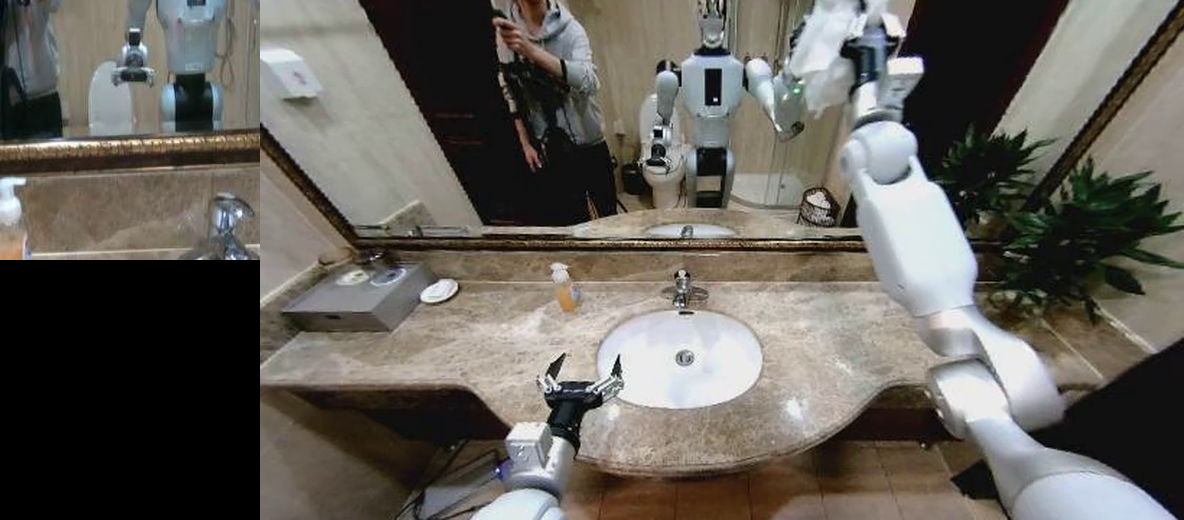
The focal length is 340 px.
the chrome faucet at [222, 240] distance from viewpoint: 49.3 centimeters
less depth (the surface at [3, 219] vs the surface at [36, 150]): The surface at [3, 219]
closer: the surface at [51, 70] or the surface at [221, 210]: The surface at [221, 210]
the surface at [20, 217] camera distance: 49.1 centimeters
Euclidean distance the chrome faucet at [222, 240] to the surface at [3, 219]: 31.3 centimeters
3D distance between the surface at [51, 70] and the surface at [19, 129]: 23.7 centimeters
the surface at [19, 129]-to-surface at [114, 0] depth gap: 117.4 centimeters
